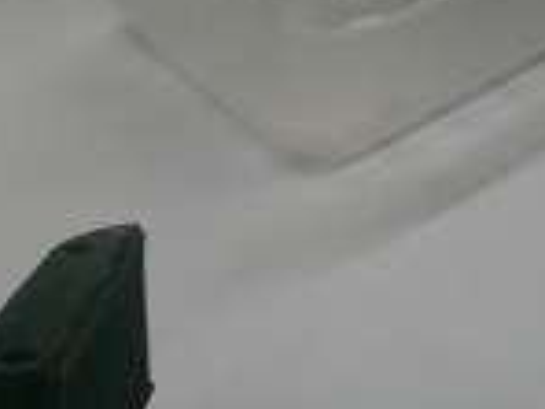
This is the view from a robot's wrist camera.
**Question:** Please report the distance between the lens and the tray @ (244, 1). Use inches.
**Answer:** 8.8 inches

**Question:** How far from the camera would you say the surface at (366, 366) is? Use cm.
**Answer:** 19.5 centimeters

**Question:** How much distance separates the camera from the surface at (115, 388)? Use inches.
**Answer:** 3.4 inches

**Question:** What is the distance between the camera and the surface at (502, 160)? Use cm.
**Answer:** 25.0 centimeters

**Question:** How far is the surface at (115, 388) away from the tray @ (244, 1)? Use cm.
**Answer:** 15.8 centimeters

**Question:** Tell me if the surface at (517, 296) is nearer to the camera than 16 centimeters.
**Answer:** No

